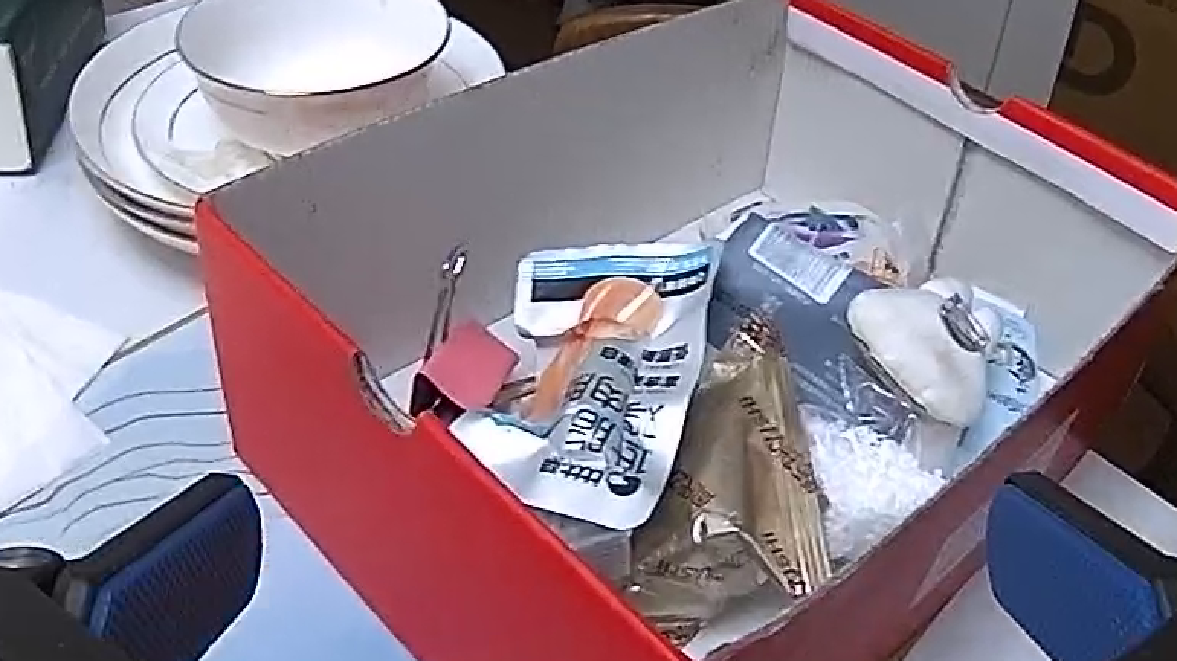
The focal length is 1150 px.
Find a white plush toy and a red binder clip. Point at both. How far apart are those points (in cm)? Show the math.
White plush toy: at (922, 353), depth ≈ 35.2 cm
Red binder clip: at (464, 370), depth ≈ 38.2 cm
Offset in the image plane ≈ 14.8 cm
Depth offset = 38.2 − 35.2 = 3.0 cm
Total distance = √(offset in the image plane² + depth offset²) = √(14.8² + 3.0²) = 15.1 cm
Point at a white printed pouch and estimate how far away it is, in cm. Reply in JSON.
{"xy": [609, 415], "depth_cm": 33.4}
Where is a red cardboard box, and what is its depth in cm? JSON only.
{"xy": [455, 568], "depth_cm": 28.0}
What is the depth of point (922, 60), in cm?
45.5
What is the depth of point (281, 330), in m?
0.311
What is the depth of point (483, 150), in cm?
41.0
